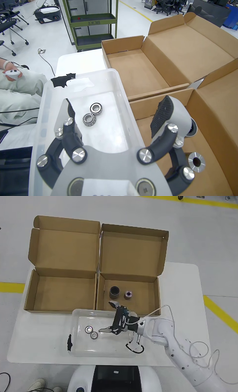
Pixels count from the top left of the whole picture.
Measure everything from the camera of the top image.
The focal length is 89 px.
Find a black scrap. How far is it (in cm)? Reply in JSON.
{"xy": [62, 80], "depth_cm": 23.8}
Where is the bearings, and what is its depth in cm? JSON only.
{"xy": [89, 119], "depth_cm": 26.3}
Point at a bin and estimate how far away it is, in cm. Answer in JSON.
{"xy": [122, 89], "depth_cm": 21.3}
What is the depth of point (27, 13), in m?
2.833
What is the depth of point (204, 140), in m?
0.215
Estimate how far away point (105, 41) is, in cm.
38.9
